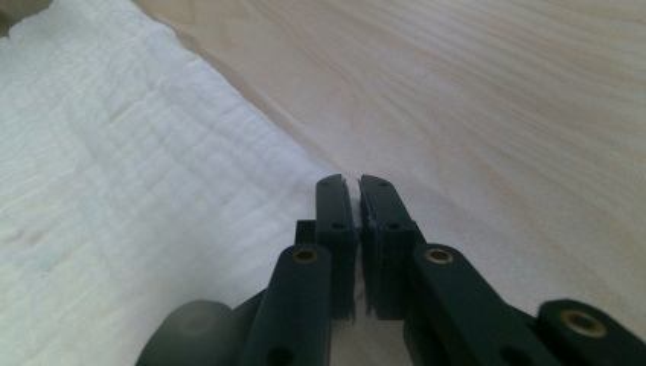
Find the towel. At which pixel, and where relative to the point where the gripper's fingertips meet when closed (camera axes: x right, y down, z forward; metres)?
[137,199], offset (-0.082, -0.002, 0.018)

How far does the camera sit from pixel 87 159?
0.526 ft

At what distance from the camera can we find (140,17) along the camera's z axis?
8.33 inches

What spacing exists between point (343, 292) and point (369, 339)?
0.020 metres

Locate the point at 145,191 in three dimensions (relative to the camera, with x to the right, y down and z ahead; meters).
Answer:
(-0.071, 0.003, 0.132)

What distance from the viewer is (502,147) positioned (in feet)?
0.380

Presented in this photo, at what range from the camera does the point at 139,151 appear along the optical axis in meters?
0.150

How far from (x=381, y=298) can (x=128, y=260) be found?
0.089 meters

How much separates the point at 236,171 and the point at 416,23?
10.6cm

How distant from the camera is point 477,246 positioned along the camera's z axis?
0.103 meters

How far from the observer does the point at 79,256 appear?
122 millimetres

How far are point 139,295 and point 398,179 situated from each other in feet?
0.309

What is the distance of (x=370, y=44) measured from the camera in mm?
153

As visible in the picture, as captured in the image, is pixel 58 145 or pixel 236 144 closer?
pixel 236 144

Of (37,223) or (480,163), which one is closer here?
(480,163)

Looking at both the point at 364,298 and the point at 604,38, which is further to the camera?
the point at 604,38

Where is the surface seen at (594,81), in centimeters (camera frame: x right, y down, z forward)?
(9.9, -3.7, 11.8)

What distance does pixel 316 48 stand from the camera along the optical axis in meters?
0.161
